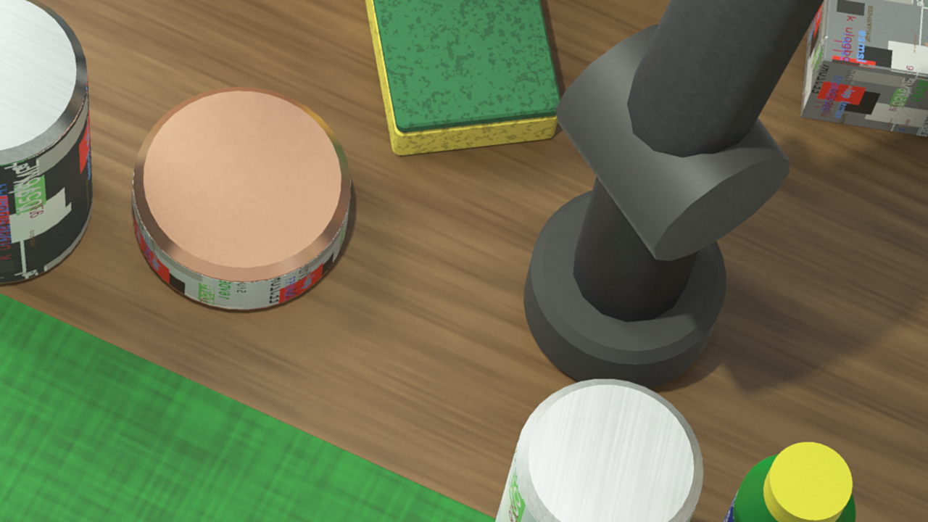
Q1. So how far away from us is the can at [241, 198] in this picture? No need to be exact.
A1. I'd say 121 cm.

Q2. How far does pixel [589, 183] lie from the point of view of this shot? No need to be exact.
A2. Around 127 cm.

Q3. Can you tell if pixel [75, 47] is more than 59 cm away from the camera?
A3. yes

Q4. Range to pixel [799, 195]? No need to be exact.
A4. Approximately 127 cm.

Q5. what is distance of pixel [559, 280] to the camera
No need to be exact.
A5. The depth is 121 cm.

Q6. I'd like to know the distance between the can at [241, 198] and pixel [146, 183]. No need to be exact.
A6. I'd say 4 cm.

Q7. If I'm looking through this camera, how far away is pixel [602, 492]? No need to be exact.
A7. Its depth is about 108 cm.

Q8. Report the point-to-point distance between pixel [568, 214] and pixel [799, 195]. No need to be exact.
A8. The distance is about 11 cm.

